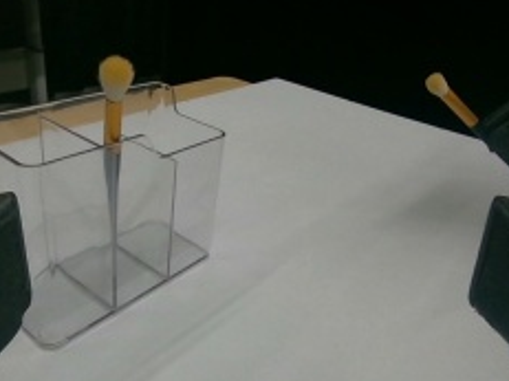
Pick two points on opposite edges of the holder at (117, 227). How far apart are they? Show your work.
Physical size ≈ 11.7 cm
Edge pixels: (82, 95), (126, 304)
Apparent size = √((126 − 82)² + (304 − 95)²) = 214 px
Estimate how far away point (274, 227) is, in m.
0.362
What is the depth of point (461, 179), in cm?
47.8
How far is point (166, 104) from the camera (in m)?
0.296
